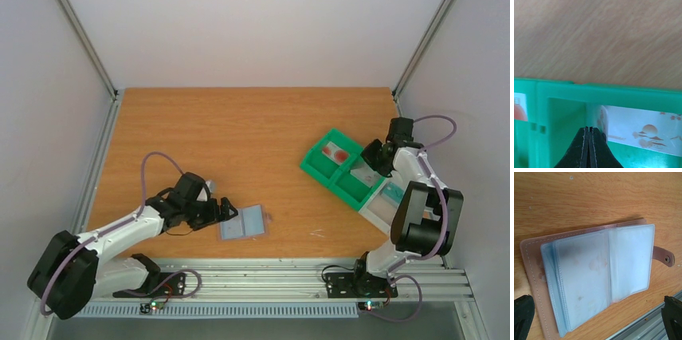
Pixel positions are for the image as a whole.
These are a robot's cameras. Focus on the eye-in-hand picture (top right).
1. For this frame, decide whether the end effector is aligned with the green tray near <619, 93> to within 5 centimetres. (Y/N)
Y
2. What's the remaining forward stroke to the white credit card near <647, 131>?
0.030 metres
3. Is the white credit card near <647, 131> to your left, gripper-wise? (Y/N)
N
